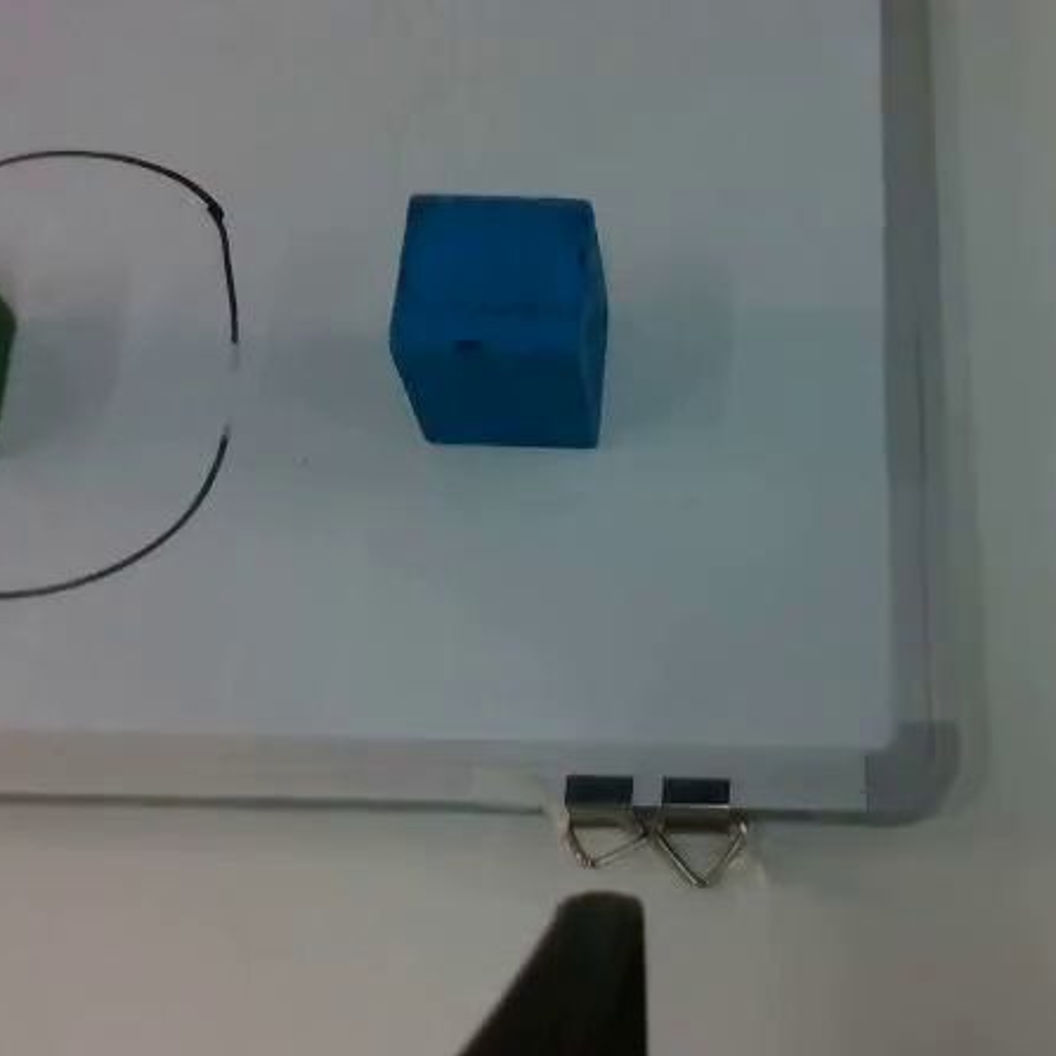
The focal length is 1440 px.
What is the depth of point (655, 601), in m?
0.391
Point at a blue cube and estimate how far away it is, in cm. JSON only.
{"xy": [502, 305], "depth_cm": 37.0}
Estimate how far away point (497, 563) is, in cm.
39.8
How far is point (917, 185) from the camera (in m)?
0.445
